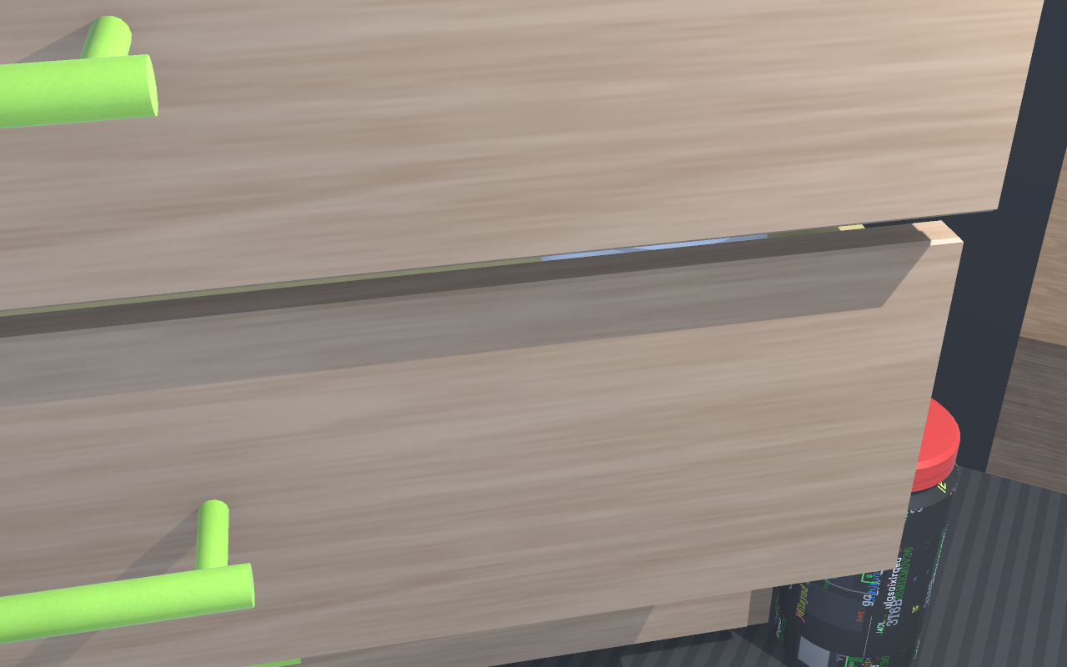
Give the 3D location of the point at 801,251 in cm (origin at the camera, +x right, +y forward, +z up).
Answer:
(7.0, 31.5, 2.1)

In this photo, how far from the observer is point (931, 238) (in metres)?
0.320

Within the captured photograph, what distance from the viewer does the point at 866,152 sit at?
0.286 metres

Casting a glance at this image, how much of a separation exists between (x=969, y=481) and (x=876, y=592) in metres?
0.182

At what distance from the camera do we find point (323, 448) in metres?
0.316

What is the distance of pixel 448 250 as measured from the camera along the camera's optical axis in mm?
279

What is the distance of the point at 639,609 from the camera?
523mm

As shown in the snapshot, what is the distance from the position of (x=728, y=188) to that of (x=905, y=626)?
296 mm

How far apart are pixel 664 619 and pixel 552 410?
9.33 inches

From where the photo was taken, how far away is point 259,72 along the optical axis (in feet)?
0.814

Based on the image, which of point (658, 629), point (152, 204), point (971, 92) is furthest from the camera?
point (658, 629)

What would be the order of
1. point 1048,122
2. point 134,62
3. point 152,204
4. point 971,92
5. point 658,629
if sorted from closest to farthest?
1. point 134,62
2. point 152,204
3. point 971,92
4. point 658,629
5. point 1048,122

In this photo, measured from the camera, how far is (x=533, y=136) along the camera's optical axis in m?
0.267

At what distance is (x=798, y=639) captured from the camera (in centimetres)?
52.7

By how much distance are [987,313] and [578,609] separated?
1.551m

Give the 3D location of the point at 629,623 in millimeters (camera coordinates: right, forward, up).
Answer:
(42, 527, -127)

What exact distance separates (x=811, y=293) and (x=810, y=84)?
0.066m

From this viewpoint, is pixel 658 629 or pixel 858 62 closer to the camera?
pixel 858 62

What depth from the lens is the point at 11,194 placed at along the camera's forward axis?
252 mm

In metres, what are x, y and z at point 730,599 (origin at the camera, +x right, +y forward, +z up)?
(0.087, 0.531, -0.117)

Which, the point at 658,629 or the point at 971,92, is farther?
the point at 658,629

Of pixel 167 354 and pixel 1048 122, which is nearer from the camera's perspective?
pixel 167 354

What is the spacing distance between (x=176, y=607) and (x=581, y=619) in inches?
10.25
